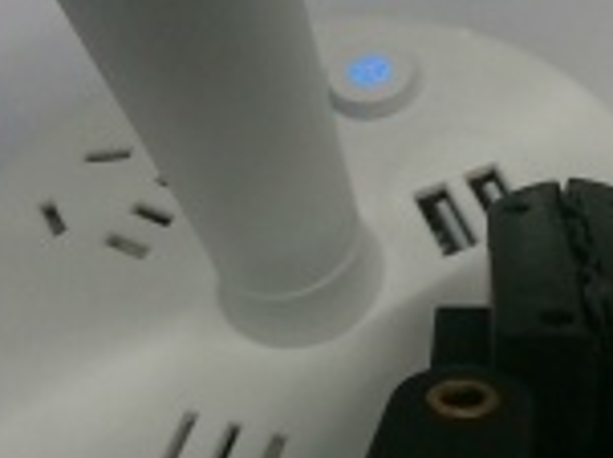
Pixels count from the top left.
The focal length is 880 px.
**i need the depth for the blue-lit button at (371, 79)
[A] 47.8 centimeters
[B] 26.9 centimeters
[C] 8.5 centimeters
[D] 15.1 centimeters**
D

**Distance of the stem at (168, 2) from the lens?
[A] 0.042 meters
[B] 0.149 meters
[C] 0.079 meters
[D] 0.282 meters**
C

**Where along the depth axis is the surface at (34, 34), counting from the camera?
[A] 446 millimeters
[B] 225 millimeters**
B

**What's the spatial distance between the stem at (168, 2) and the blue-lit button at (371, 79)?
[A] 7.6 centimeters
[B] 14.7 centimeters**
A

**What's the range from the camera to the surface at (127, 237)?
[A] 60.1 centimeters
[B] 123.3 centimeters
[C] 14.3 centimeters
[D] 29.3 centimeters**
C

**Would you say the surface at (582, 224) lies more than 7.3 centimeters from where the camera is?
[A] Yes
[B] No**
A

